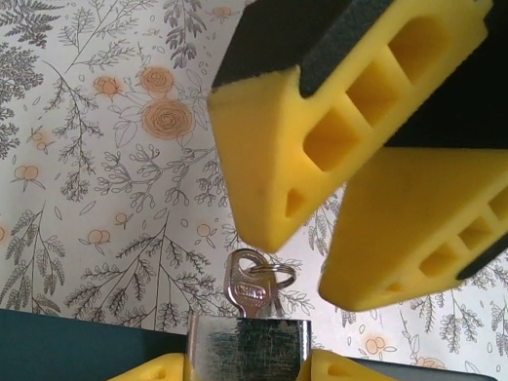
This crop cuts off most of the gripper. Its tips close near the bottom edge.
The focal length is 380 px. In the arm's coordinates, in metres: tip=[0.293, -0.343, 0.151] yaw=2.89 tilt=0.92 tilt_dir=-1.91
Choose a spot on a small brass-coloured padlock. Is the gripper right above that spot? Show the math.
Small brass-coloured padlock: pixel (245, 374)
Going straight down, the gripper lands at: (245, 373)
Error right in the picture ≈ -0.001 m
Error up in the picture ≈ -0.001 m
Picture right, in the arm's axes = (cos(yaw), sin(yaw)) = (cos(2.89), sin(2.89)) = (-0.969, 0.249)
Picture up, in the arm's axes = (-sin(yaw), cos(yaw)) = (-0.249, -0.969)
Move = error right * picture right + error up * picture up = -0.001 * (-0.969, 0.249) + (-0.001) * (-0.249, -0.969) = (0.001, 0.001) m
New position = tip + move = (0.293, -0.343) + (0.001, 0.001) = (0.294, -0.342) m
Length of the move = sqrt(0.001^2 + 0.001^2) = 0.001 m
Lined up (within 0.02 m)? 0.001 < 0.02, so yes
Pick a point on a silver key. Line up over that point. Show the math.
Silver key: pixel (250, 290)
Going straight down, the gripper lands at: (245, 373)
Error right in the picture ≈ 0.001 m
Error up in the picture ≈ 0.020 m
Picture right, in the arm's axes = (cos(yaw), sin(yaw)) = (cos(2.89), sin(2.89)) = (-0.969, 0.249)
Picture up, in the arm's axes = (-sin(yaw), cos(yaw)) = (-0.249, -0.969)
Move = error right * picture right + error up * picture up = 0.001 * (-0.969, 0.249) + 0.020 * (-0.249, -0.969) = (-0.006, -0.019) m
New position = tip + move = (0.293, -0.343) + (-0.006, -0.019) = (0.287, -0.362) m
Length of the move = sqrt((-0.006)^2 + (-0.019)^2) = 0.01992 m
Lined up before moving (within 0.02 m)? 0.01992 < 0.02, so yes
